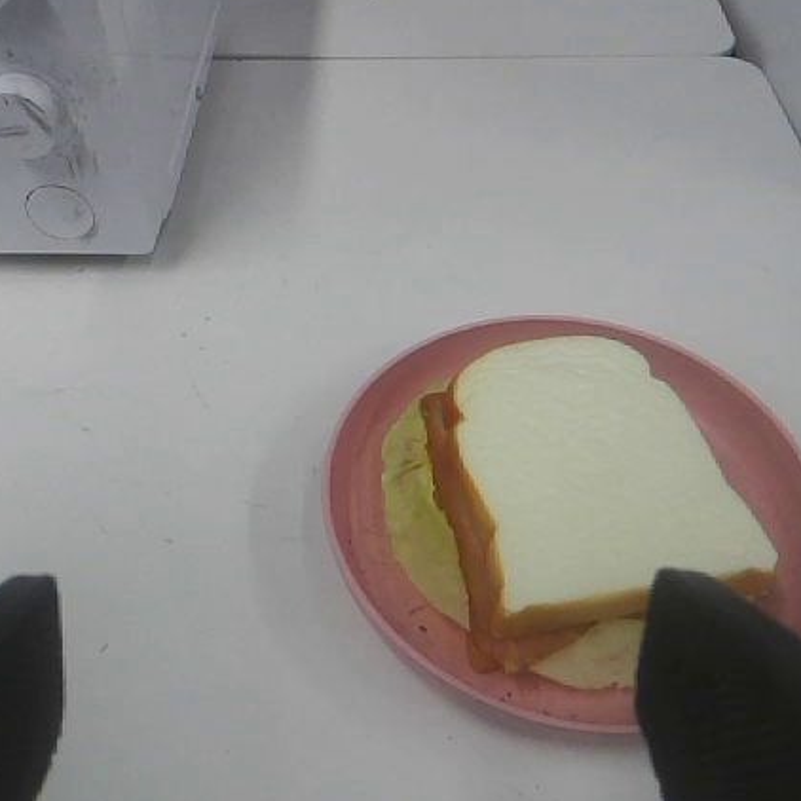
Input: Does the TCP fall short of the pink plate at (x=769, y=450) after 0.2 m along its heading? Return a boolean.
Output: true
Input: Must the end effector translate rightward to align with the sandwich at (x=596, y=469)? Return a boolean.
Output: true
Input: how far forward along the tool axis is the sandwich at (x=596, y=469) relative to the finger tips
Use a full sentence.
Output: The approach-axis offset between the TCP and the sandwich at (x=596, y=469) is 0.246 m.
